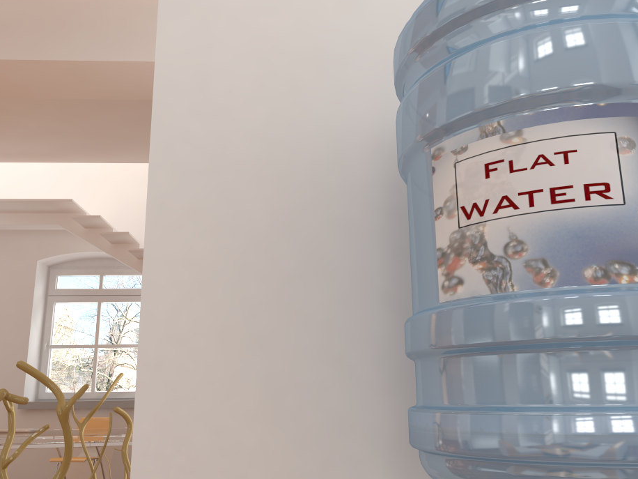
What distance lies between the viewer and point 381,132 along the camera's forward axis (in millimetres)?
1011

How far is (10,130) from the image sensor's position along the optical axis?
5.62 m

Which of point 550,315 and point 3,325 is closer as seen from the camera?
point 550,315

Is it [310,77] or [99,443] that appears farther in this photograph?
[99,443]

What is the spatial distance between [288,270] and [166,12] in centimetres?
49

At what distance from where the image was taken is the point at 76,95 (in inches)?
163

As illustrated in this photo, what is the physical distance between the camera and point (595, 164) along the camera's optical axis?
548 mm

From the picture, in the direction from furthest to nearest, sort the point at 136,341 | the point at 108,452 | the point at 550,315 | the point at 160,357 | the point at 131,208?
the point at 136,341 → the point at 131,208 → the point at 108,452 → the point at 160,357 → the point at 550,315

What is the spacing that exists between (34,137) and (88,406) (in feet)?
9.95

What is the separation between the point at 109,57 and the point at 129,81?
26 cm

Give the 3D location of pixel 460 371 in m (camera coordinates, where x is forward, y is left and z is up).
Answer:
(0.58, -0.13, -0.13)

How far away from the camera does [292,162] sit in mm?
993

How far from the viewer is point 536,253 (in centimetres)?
55

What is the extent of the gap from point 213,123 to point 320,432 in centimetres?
51

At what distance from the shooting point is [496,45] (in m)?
0.60

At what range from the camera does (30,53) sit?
3.71 meters

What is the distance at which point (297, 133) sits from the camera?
3.30ft

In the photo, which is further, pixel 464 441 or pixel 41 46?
pixel 41 46

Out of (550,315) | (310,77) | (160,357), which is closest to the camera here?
(550,315)

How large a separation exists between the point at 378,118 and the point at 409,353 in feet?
1.55

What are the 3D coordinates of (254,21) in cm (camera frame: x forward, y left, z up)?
(105, 11, 37)

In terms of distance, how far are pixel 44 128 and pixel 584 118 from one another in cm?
579

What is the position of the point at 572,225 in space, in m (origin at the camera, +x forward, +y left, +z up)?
(0.54, -0.22, 0.01)
